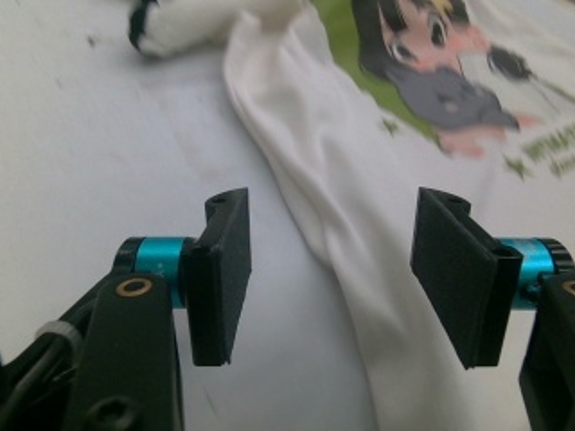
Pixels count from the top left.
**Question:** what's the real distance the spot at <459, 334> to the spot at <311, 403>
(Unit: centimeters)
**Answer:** approx. 4.8 centimeters

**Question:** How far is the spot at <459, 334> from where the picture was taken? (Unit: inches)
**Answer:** approx. 3.4 inches

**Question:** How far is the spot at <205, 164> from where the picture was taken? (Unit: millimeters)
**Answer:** approx. 165 millimeters

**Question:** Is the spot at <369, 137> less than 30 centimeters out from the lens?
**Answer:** yep

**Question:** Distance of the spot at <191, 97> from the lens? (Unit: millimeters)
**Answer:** approx. 195 millimeters

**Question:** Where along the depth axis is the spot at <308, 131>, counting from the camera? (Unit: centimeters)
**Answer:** approx. 18.4 centimeters

